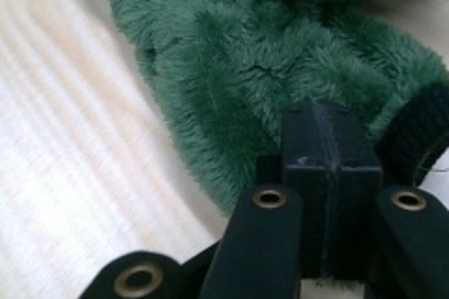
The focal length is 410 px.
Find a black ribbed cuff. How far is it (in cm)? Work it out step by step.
Pixel: (425, 129)
Edge pixels: (399, 111), (443, 148)
Apparent size = √((443 - 399)² + (148 - 111)²) = 57 px
Physical size ≈ 1.2 cm
Depth = focal length · physical size / apparent size = 410 · 1.2 / 57 = 8.6 cm
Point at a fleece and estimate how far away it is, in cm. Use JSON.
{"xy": [253, 38], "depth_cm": 10.5}
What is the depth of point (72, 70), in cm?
13.1
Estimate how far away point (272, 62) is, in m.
0.10
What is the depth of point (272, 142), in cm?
9.3
